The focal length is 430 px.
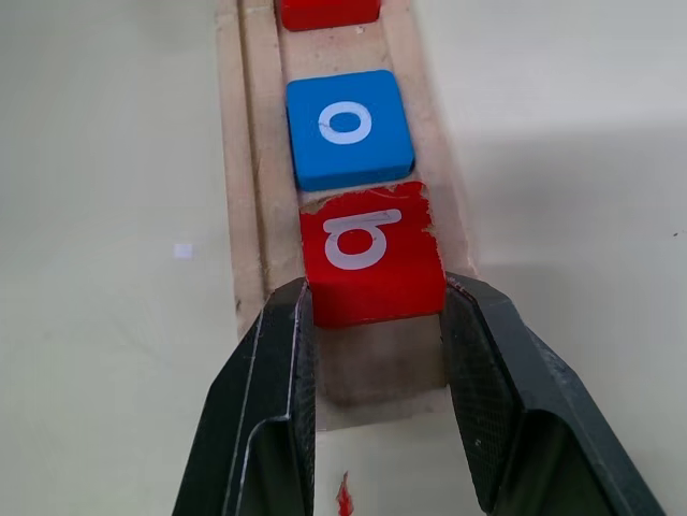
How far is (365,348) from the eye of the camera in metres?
0.10

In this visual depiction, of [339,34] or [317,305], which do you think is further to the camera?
[339,34]

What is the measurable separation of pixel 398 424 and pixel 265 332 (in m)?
0.05

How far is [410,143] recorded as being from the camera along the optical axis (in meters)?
0.11

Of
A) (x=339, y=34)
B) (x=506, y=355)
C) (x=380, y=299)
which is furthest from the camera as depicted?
(x=339, y=34)

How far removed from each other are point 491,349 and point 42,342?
0.12 m

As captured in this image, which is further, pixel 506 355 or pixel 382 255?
pixel 382 255

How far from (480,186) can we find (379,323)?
53 millimetres

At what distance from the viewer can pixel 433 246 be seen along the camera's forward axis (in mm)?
97

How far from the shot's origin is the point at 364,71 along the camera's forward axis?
4.71 inches

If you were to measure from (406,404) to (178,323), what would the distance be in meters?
0.06

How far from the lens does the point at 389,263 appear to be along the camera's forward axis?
3.80 inches

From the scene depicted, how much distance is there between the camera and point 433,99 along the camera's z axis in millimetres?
130

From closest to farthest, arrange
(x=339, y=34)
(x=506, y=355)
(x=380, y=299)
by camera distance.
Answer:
1. (x=506, y=355)
2. (x=380, y=299)
3. (x=339, y=34)

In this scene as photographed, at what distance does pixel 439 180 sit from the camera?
0.12 metres

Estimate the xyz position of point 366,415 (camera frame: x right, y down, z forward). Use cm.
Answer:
(0.7, 3.8, 10.1)

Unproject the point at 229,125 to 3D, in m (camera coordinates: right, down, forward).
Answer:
(-0.032, -0.039, 0.124)

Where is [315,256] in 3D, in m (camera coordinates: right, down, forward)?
(-0.005, 0.000, 0.099)

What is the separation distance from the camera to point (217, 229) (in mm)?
123

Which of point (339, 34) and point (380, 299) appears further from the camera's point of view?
point (339, 34)

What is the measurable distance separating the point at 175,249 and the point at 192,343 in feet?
0.09

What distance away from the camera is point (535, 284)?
11.4 cm
